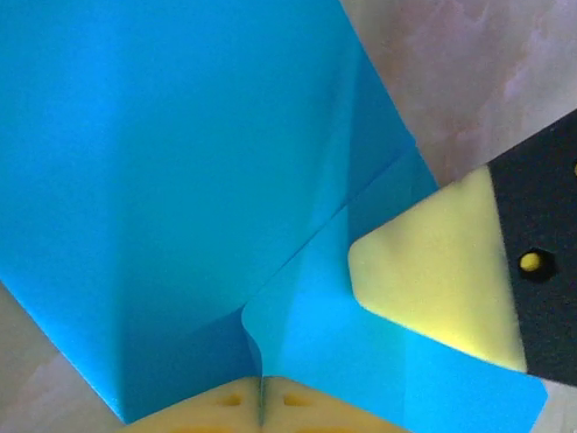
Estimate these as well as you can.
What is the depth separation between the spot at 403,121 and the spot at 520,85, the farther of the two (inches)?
~1.3 in
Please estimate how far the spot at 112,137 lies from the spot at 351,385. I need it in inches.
~3.1 in
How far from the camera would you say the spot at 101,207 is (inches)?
~3.2 in
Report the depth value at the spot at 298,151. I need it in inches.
~4.2 in
